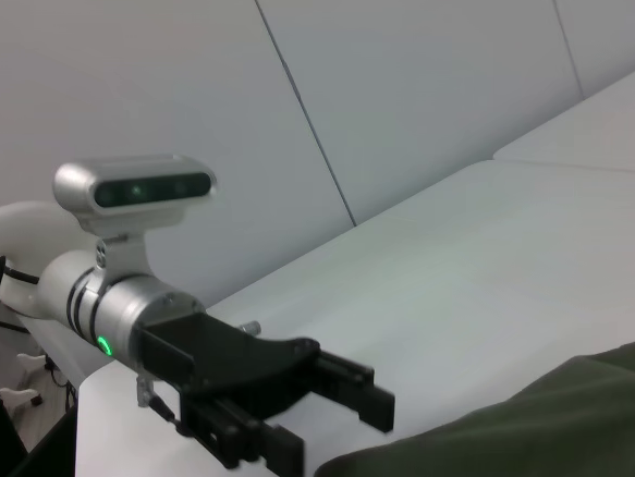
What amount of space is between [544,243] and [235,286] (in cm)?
42.1

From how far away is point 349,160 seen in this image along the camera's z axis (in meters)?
0.88

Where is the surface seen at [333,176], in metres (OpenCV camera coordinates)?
(0.022, -0.082, 0.882)

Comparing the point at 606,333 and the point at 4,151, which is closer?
the point at 606,333

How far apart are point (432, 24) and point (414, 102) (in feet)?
0.33

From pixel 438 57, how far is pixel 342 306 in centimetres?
40.3

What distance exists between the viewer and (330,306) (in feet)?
2.21

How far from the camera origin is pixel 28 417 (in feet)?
8.39

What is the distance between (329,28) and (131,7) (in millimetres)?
238

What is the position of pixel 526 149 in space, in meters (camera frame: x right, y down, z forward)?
(0.270, -0.115, 0.856)

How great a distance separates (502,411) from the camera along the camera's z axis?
39.3cm

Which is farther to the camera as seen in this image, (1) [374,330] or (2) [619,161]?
(2) [619,161]

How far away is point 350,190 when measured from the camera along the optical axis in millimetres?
891

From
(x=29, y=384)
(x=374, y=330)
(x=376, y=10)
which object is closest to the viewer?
(x=374, y=330)

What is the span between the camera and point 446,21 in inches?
34.31

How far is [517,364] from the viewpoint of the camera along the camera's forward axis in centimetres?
44.5

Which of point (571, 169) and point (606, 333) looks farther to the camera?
point (571, 169)

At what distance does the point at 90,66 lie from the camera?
0.76 meters

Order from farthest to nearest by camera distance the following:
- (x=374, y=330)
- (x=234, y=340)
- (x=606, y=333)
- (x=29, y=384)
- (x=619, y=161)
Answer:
(x=29, y=384), (x=619, y=161), (x=374, y=330), (x=606, y=333), (x=234, y=340)

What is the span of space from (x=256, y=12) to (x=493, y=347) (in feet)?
1.70

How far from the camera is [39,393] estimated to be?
271.0 cm

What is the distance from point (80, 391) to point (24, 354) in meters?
2.31

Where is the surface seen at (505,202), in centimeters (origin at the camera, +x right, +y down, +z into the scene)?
(20.6, -4.0, 72.4)
